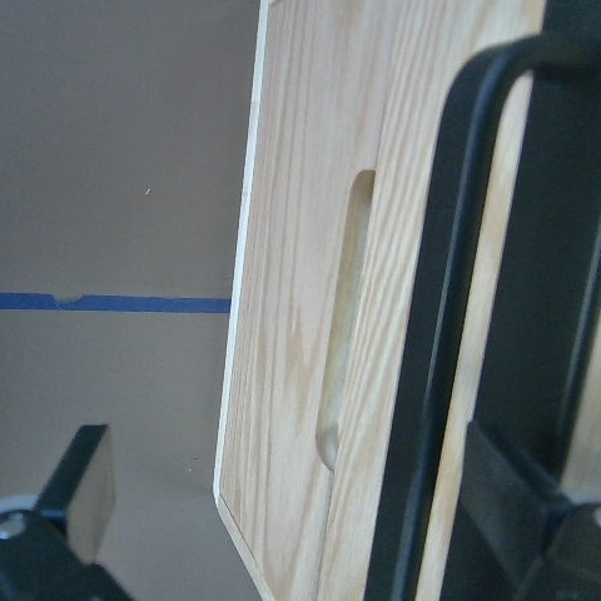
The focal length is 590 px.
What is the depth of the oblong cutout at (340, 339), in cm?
24.9
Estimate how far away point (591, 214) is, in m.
0.121
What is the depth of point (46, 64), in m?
0.323
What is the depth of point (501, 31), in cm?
15.9
